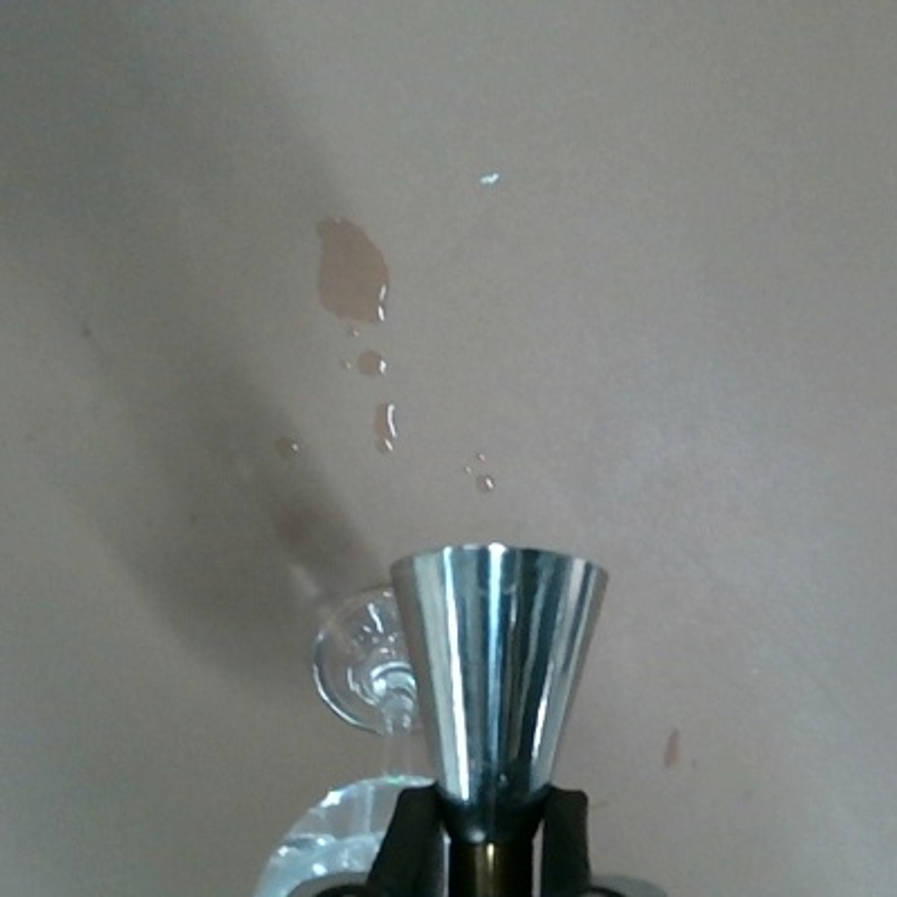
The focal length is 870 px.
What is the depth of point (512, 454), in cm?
32.7
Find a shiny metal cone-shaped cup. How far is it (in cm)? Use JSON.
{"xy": [501, 617], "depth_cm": 15.3}
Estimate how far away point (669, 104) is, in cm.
28.5
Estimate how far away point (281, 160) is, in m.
0.277
